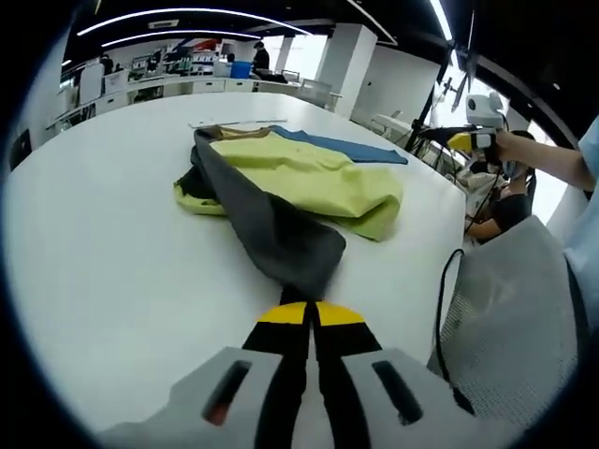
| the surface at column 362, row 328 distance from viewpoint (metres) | 0.080 |
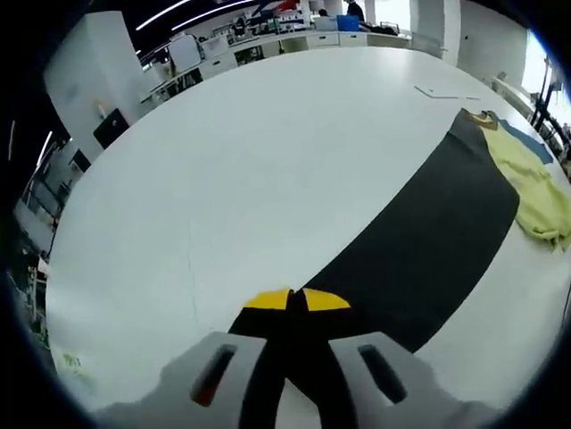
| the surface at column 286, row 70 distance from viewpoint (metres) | 0.412 |
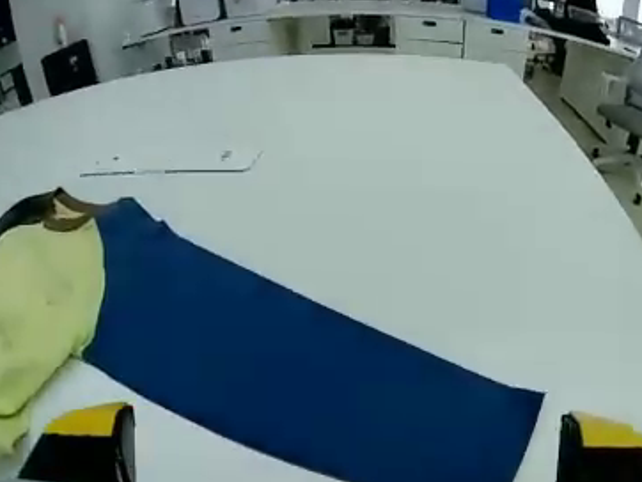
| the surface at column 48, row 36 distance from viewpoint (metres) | 1.875 |
